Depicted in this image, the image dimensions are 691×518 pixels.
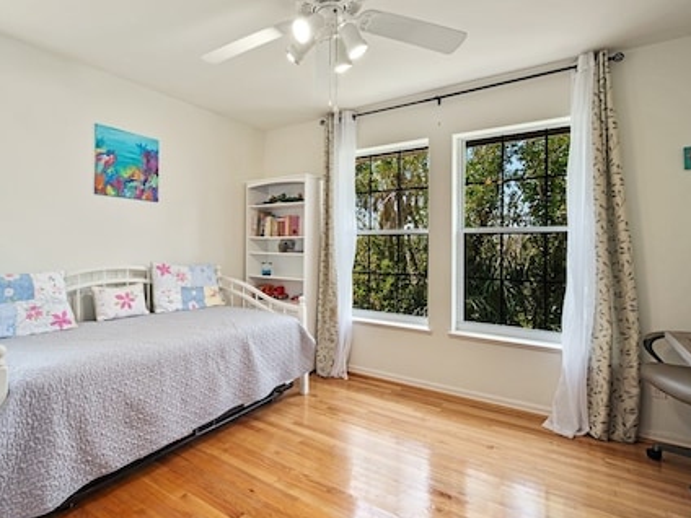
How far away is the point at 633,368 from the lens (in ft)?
8.86

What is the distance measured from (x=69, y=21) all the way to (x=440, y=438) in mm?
3281

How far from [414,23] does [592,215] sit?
5.76ft

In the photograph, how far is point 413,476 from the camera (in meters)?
2.12

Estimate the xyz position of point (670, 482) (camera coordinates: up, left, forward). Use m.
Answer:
(-1.11, -1.58, 2.26)

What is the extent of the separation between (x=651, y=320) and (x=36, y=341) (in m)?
3.57

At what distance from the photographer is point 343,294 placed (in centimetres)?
362

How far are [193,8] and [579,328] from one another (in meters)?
2.98

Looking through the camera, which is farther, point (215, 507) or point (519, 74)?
point (519, 74)

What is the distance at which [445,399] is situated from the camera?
10.6 ft

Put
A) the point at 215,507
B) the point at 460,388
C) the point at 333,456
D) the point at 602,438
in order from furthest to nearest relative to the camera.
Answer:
the point at 460,388
the point at 602,438
the point at 333,456
the point at 215,507

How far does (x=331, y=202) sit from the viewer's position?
3.63 meters

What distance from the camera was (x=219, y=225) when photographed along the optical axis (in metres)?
3.70

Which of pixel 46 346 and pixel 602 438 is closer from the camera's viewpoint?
pixel 46 346

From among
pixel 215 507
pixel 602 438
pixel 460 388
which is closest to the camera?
pixel 215 507

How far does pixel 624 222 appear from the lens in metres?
2.71

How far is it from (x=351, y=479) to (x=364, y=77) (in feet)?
8.66

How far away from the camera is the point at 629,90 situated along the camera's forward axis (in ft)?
9.09

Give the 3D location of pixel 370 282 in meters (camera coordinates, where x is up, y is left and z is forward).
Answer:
(-0.22, -0.20, 3.79)

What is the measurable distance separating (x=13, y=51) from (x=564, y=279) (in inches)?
155

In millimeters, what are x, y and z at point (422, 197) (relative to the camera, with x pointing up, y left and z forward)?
(522, -619, 3525)

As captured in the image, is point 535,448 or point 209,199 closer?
point 535,448

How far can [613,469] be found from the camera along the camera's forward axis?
2363mm
